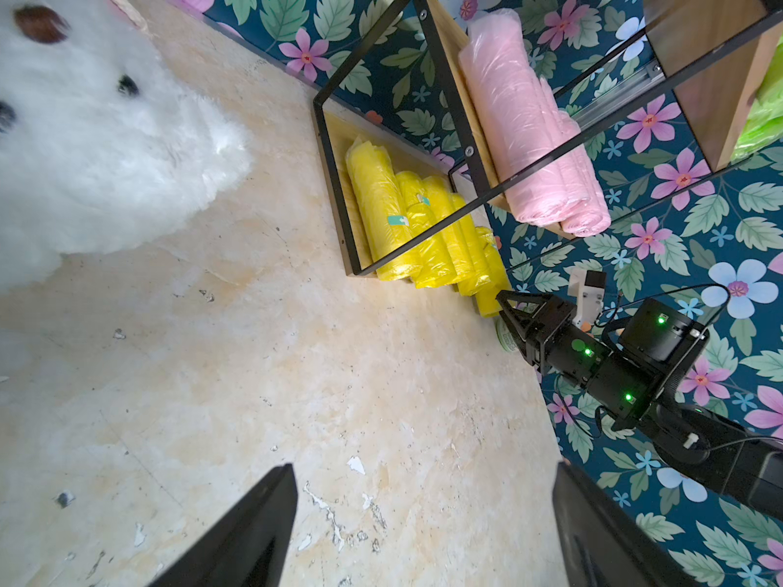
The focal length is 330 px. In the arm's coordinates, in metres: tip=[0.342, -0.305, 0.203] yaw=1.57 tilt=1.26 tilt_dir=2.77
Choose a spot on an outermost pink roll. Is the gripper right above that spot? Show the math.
Outermost pink roll: at (494, 62)
Where the gripper would land: (194, 515)
Gap right in the picture ≈ 0.036 m
Gap up in the picture ≈ 0.277 m
Picture right, in the arm's axes = (cos(yaw), sin(yaw)) = (cos(1.57), sin(1.57)) = (0.001, 1.000)
Picture up, in the arm's axes = (-sin(yaw), cos(yaw)) = (-1.000, 0.001)
Move = gap right × picture right + gap up × picture up = 0.036 × (0.001, 1.000) + 0.277 × (-1.000, 0.001) = (-0.277, 0.036) m
New position = tip + move = (0.342, -0.305) + (-0.277, 0.036) = (0.065, -0.269) m
Distance to move = √((-0.277)² + 0.036²) = 0.279 m
Lined up (within 0.02 m)? 0.279 ≥ 0.02, so no
